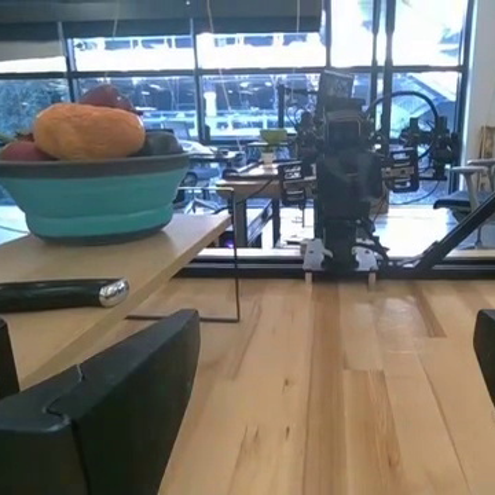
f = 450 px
Q: Say whether the red fruit located at 19,151 is left of the gripper.
A: Yes.
Q: wrist cam: the red fruit located at 19,151 above or below the jaws' center line, how far
Use cm. Use signs: + is up.
A: 0.7
Q: What is the projected distance from the fingertips to the red fruit located at 19,151 along the approach direction in cm?
A: 29.1
